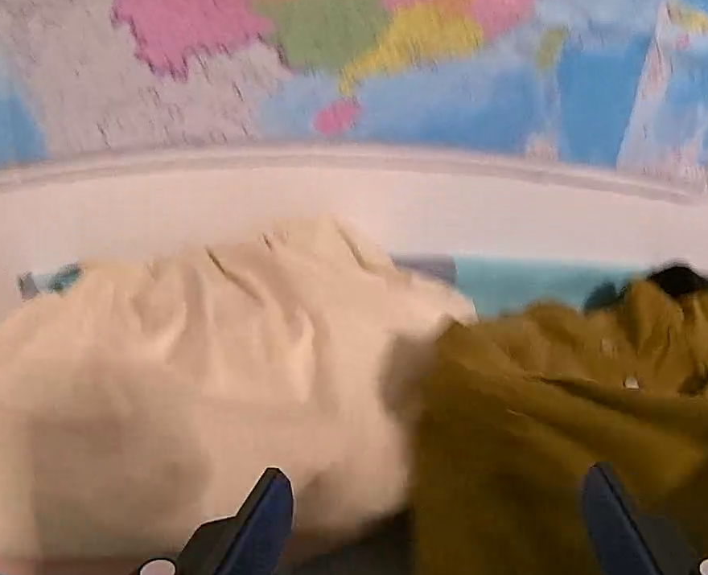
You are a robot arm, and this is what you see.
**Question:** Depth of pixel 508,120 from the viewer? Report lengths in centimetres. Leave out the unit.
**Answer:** 41

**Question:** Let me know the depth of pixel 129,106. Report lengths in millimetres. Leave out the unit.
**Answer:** 360

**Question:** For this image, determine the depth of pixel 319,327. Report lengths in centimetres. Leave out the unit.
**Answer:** 30

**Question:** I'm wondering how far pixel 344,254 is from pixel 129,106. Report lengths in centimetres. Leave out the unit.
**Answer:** 23

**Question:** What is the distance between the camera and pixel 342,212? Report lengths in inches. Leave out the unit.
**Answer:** 18

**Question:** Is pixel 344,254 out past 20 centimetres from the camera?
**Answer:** Yes.

